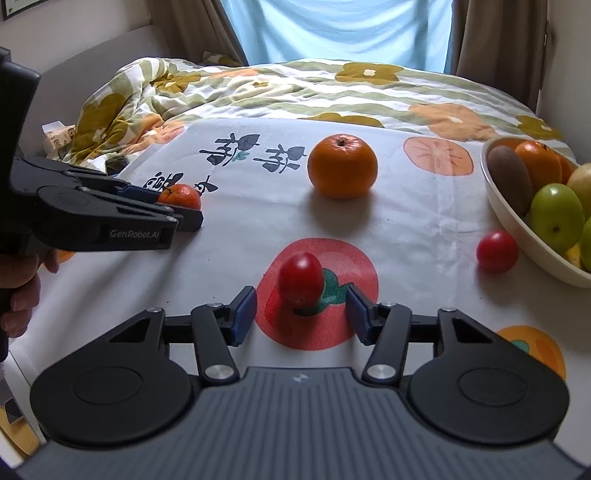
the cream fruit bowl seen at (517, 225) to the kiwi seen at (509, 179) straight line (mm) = 49
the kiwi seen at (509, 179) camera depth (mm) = 176
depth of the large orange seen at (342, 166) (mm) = 207
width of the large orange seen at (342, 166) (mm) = 58
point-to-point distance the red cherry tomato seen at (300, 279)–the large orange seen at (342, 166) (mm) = 99
